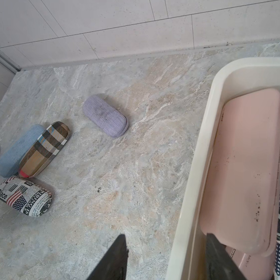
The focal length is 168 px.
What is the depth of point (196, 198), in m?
0.17
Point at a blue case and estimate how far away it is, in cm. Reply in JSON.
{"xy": [19, 149], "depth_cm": 46.7}
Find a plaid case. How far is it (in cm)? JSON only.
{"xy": [43, 149], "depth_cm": 45.0}
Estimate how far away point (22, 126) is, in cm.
55.6
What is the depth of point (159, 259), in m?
0.31
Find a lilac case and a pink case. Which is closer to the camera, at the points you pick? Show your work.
Lilac case: pixel (105, 115), depth: about 42.9 cm
Pink case: pixel (242, 168), depth: about 17.3 cm
Compare the depths: 17.3 < 42.9
Closer: pink case
